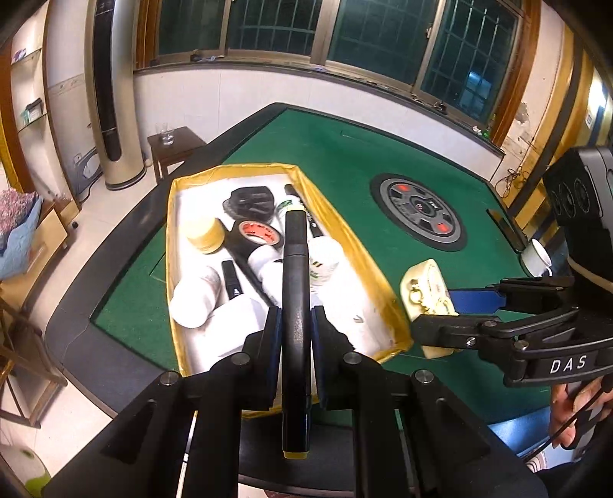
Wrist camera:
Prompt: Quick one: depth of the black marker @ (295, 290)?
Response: 12.2 centimetres from the camera.

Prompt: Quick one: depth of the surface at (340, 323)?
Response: 21.6 centimetres from the camera.

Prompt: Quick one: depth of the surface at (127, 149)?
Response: 123.3 centimetres from the camera.

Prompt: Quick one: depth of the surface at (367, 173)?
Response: 44.7 centimetres from the camera.

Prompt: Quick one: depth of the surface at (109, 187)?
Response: 133.3 centimetres from the camera.

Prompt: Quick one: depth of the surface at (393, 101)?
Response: 107.5 centimetres from the camera.

